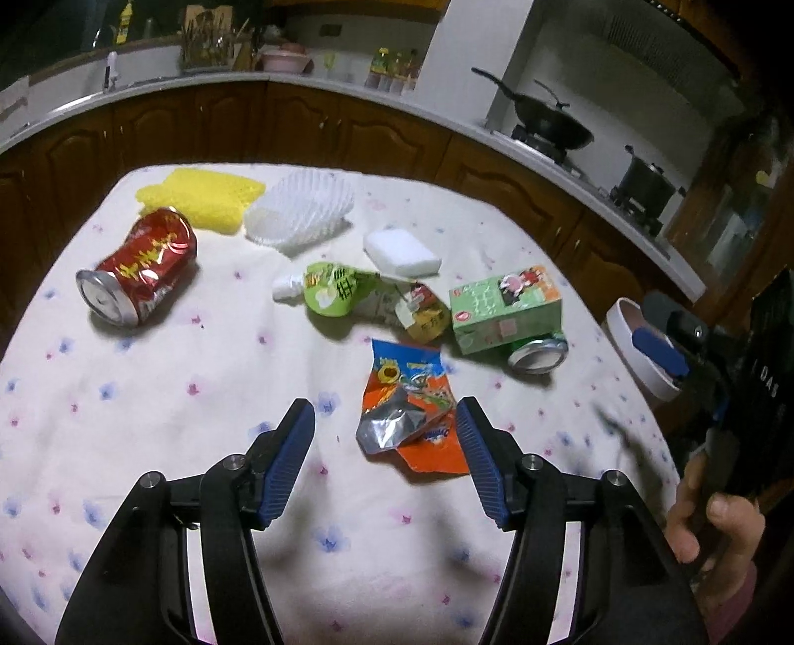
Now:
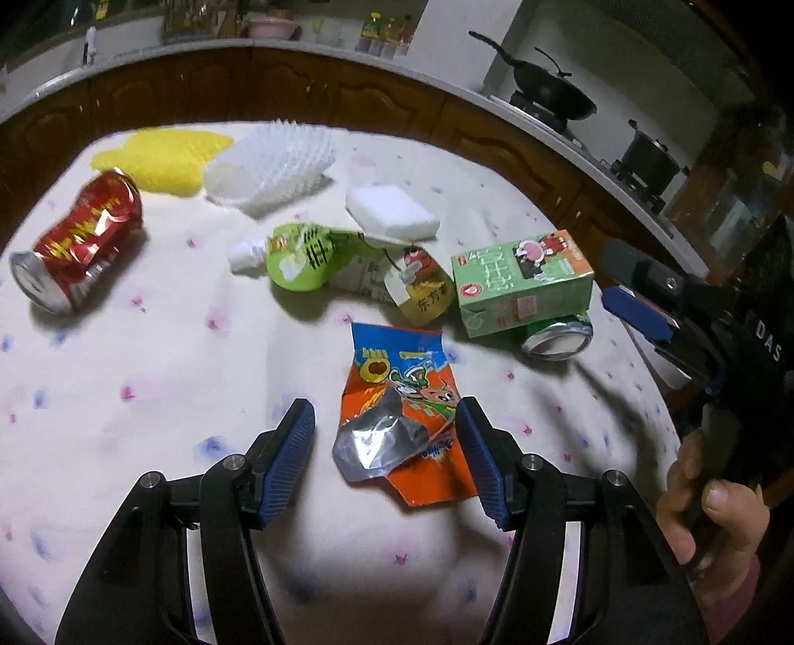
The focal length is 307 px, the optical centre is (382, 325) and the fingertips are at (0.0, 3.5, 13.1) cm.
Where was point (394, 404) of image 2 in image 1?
[402, 401]
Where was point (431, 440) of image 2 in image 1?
[430, 422]
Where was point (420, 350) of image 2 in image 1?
[423, 362]
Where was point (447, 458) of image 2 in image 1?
[444, 443]
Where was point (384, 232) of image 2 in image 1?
[394, 271]
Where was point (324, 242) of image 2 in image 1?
[350, 279]
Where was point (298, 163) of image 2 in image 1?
[324, 211]
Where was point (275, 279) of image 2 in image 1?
[312, 306]
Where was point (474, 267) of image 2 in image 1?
[466, 297]
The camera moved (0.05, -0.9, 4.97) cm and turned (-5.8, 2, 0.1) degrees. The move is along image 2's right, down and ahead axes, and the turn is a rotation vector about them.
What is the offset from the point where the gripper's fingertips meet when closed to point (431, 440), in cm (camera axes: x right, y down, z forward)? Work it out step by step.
Match in image 1: (430, 422)
Lens distortion: small
Corrected for the turn = (430, 422) rotated by (5.8, -2, -0.1) degrees = (418, 388)
Parallax in y = 388 − 440 = -52 px
Pixels from centre = 388 − 325 = 63 px
Depth = (focal length × move down − pixels from centre × move ahead) ÷ parallax = (307 × (-0.9) − 63 × 4.97) ÷ (-52) = (-276.3 − 313.11) ÷ (-52) = -589.41 ÷ (-52) = 11.3 cm
Right of the camera ≈ 1.9 cm
Down from the camera ≈ 4.5 cm
Offset = (right, down, depth) − fingertips = (1.9, 4.5, 11.3) − (0.0, 3.5, 13.1) = (1.9, 1.0, -1.8) cm
Between the fingers? yes
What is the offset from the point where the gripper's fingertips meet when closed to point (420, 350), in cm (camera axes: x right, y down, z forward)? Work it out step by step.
Match in image 1: (423, 362)
Lens distortion: small
Corrected for the turn = (423, 362) rotated by (5.8, -2, -0.1) degrees = (412, 331)
Parallax in y = 331 − 350 = -19 px
Pixels from centre = 331 − 325 = 6 px
Depth = (focal length × move down − pixels from centre × move ahead) ÷ parallax = (307 × (-0.9) − 6 × 4.97) ÷ (-19) = (-276.3 − 29.82) ÷ (-19) = -306.12 ÷ (-19) = 16.1 cm
Right of the camera = (x − centre x) × depth ÷ focal length = (420 − 382) × 16.1 ÷ 307 = 2.0 cm
Down from the camera = (y − centre y) × depth ÷ focal length = (350 − 325) × 16.1 ÷ 307 = 1.3 cm
Offset = (right, down, depth) − fingertips = (2.0, 1.3, 16.1) − (0.0, 3.5, 13.1) = (2.0, -2.2, 3.0) cm
Between the fingers? no
